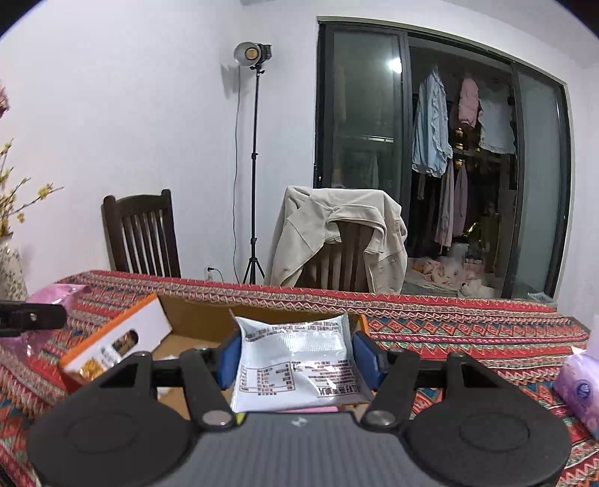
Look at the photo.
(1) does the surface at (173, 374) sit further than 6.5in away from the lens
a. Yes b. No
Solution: b
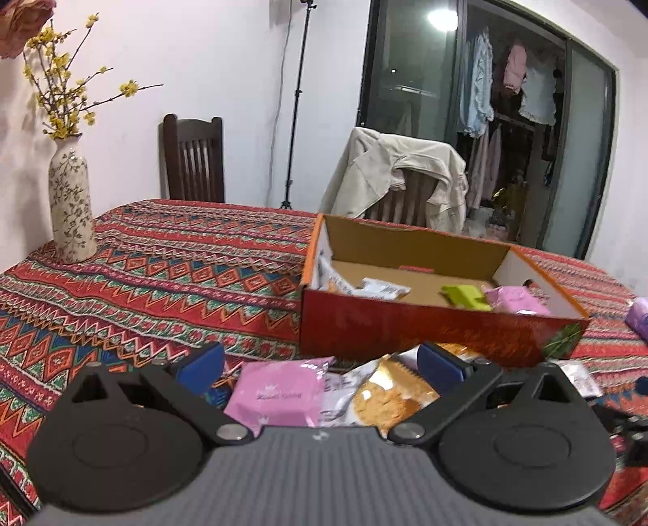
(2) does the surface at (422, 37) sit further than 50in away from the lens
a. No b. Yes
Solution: b
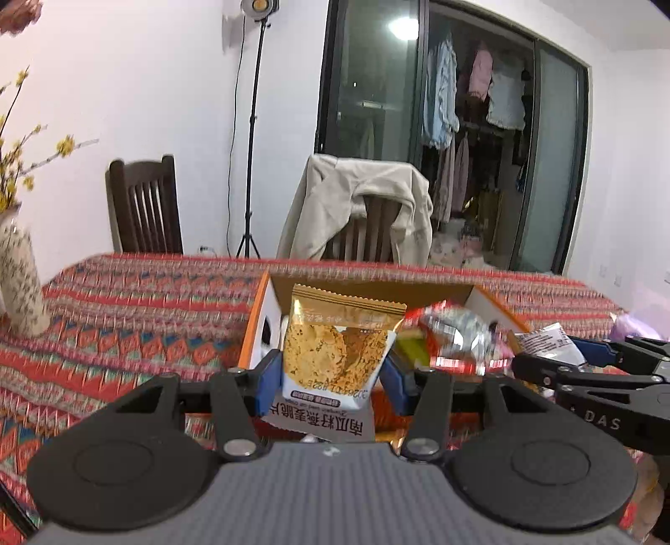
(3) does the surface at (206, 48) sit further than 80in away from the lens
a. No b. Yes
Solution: a
